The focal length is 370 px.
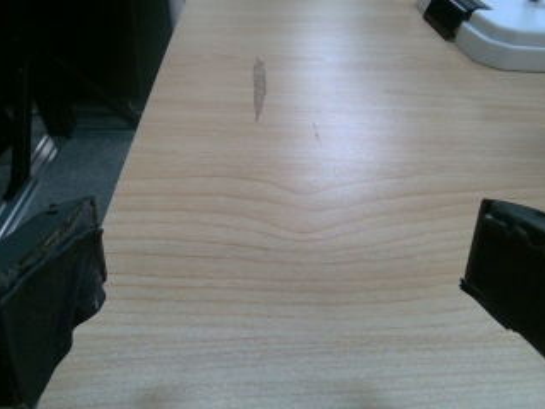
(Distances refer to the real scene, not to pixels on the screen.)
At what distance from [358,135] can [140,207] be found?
0.143 metres

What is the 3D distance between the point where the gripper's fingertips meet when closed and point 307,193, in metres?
0.087

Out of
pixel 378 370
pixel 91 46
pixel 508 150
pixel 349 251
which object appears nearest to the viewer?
pixel 378 370

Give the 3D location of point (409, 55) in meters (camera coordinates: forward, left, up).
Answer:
(0.340, -0.122, 0.134)

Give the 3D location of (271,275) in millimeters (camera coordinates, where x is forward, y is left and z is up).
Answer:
(159, 1, -30)

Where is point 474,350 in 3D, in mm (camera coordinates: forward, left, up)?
(143, -75, -55)

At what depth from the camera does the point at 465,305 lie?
15.7 centimetres

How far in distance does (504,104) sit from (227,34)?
23.9cm

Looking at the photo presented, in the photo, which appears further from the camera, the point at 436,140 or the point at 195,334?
the point at 436,140

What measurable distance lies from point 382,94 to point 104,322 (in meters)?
0.244

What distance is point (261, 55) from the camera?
1.043 feet

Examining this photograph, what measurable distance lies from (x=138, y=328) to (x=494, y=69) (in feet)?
1.138

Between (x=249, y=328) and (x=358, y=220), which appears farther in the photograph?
(x=358, y=220)

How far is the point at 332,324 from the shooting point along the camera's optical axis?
5.71 inches

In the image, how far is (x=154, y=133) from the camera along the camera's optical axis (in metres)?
0.227

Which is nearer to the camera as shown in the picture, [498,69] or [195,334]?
[195,334]

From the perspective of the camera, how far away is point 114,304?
0.468ft

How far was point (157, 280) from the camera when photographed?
0.499 ft

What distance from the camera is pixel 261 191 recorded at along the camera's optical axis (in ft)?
0.645

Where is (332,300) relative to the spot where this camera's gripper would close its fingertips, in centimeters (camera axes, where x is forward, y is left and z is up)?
(3.9, -2.3, -3.2)

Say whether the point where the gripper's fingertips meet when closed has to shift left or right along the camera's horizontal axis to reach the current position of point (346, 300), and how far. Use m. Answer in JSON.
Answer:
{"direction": "right", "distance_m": 0.028}

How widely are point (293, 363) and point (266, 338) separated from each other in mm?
13

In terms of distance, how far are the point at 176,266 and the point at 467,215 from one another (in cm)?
14.9

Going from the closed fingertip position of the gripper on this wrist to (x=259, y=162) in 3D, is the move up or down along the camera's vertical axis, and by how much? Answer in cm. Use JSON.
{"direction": "up", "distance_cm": 3.2}

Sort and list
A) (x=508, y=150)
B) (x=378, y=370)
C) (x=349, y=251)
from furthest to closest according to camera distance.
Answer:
(x=508, y=150)
(x=349, y=251)
(x=378, y=370)

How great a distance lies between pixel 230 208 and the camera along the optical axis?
0.186 metres

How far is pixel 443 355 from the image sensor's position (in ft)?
0.461
